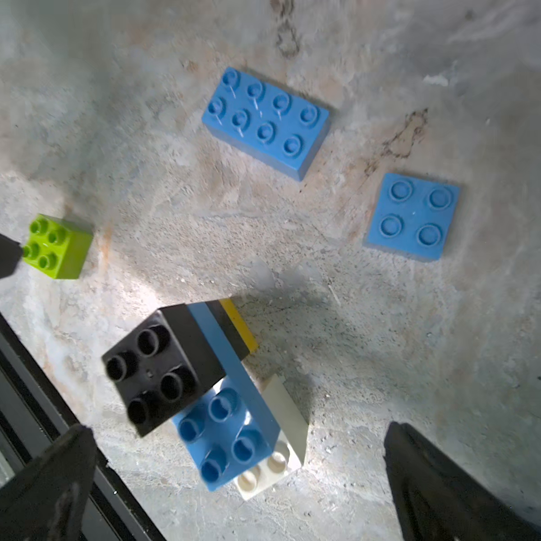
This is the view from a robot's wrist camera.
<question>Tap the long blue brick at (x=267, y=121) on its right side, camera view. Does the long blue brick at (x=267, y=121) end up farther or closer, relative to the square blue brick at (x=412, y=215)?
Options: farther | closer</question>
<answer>farther</answer>
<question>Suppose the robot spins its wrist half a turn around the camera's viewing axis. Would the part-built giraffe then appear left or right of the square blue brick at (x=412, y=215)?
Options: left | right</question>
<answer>right</answer>
